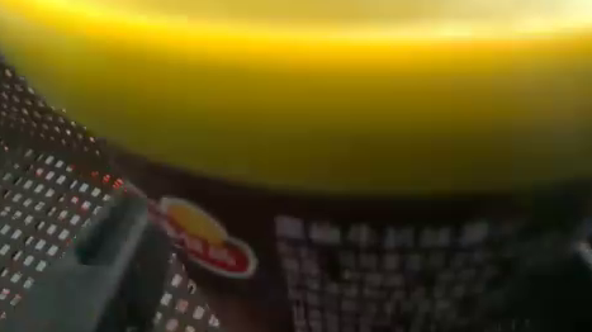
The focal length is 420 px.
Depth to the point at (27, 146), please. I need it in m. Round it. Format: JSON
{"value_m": 0.33}
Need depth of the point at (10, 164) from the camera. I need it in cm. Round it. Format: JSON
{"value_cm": 32}
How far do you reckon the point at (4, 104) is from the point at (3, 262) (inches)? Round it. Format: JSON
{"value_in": 4}
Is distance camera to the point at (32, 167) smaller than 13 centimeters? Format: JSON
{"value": false}
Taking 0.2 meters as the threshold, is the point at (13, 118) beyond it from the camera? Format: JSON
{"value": true}
